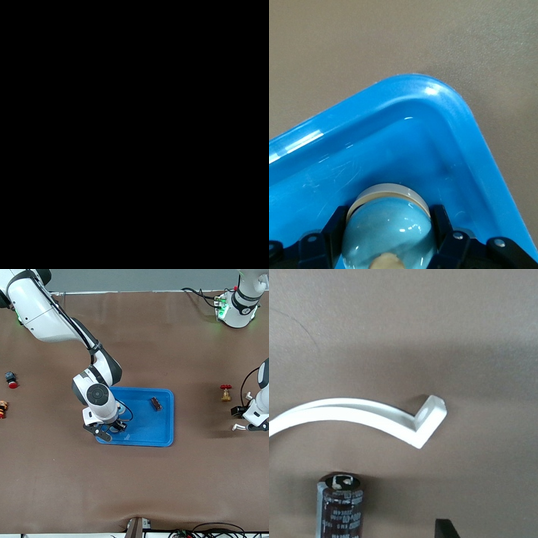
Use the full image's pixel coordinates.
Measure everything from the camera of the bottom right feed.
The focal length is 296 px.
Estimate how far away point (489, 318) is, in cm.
16.3
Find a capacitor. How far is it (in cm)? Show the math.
Pixel: (341, 516)
Edges: (316, 516), (362, 517)
Span in pixels = √((362 − 316)² + (517 − 516)²) = 46 px
Real span ≈ 2.8 cm
Depth = focal length × real span / span in pixels = 296 × 2.8 / 46 = 18.0 cm
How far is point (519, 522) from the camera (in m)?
0.194
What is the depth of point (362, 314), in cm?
16.7
